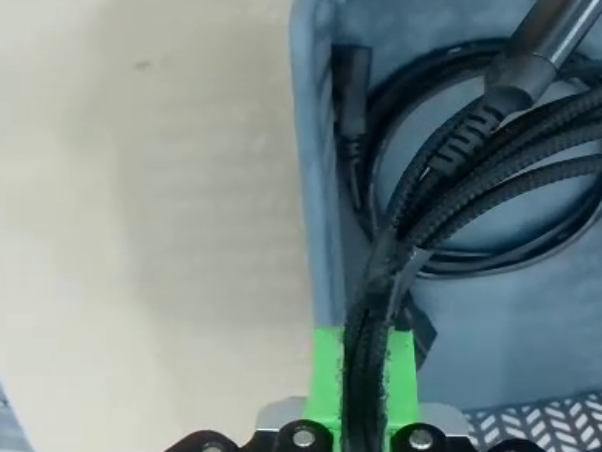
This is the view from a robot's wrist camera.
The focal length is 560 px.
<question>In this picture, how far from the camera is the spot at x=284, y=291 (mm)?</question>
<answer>342 millimetres.</answer>
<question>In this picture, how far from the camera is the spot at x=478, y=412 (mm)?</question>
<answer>370 millimetres.</answer>
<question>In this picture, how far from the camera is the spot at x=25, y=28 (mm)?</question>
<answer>284 millimetres.</answer>
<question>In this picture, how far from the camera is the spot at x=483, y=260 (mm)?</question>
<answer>317 millimetres.</answer>
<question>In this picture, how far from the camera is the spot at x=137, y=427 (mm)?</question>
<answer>397 millimetres.</answer>
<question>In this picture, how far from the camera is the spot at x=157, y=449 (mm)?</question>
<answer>406 millimetres.</answer>
